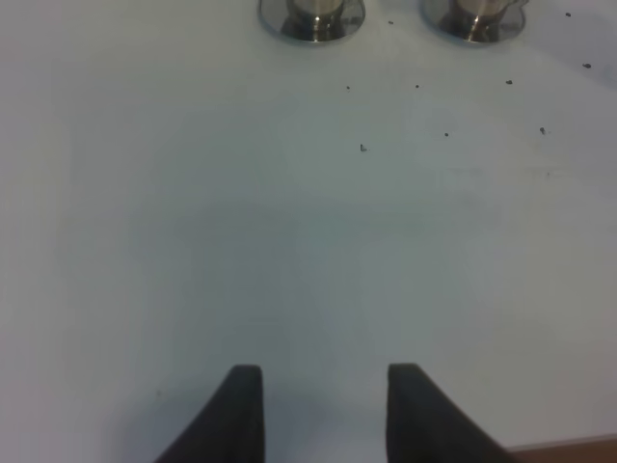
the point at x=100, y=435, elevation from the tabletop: 0cm
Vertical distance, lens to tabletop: 35cm
